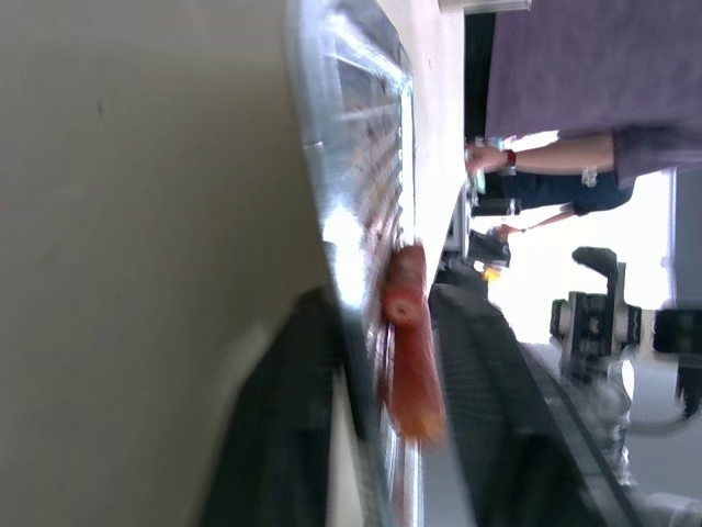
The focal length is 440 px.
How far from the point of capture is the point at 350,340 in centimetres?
8.0

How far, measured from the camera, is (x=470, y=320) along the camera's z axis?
0.266ft

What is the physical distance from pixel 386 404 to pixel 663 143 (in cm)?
108.5

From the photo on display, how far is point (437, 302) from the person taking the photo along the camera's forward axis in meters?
0.091

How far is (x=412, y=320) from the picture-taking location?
10.2 centimetres

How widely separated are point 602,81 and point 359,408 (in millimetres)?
990

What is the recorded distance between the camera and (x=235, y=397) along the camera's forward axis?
2.66 inches

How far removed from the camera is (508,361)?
6.9cm

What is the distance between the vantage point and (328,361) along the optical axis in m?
0.071

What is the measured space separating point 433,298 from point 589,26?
0.959 m

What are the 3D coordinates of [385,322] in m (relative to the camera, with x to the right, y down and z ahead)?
(0.008, 0.014, 0.103)

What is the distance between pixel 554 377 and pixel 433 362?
0.092 ft

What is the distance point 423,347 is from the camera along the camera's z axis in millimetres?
94

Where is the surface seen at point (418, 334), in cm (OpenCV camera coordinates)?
(1.5, 1.6, 9.8)

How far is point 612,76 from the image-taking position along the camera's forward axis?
0.839 metres

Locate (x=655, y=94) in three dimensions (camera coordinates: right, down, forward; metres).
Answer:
(0.607, -0.340, 0.849)
